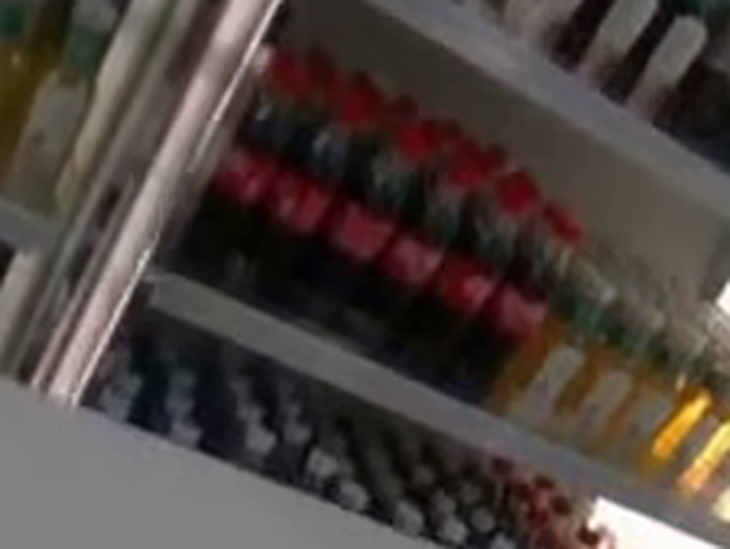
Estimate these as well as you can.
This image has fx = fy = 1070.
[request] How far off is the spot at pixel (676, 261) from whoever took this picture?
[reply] 1.68 meters.
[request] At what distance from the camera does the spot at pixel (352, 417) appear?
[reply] 1.41 meters.
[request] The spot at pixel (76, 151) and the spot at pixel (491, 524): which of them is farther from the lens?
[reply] The spot at pixel (491, 524).
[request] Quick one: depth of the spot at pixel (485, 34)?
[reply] 1.09 meters.
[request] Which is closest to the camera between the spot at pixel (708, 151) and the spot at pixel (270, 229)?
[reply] The spot at pixel (270, 229).
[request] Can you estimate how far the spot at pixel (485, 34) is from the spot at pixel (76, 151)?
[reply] 0.42 meters.
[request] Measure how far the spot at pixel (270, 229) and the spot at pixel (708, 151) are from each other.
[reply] 0.52 meters.
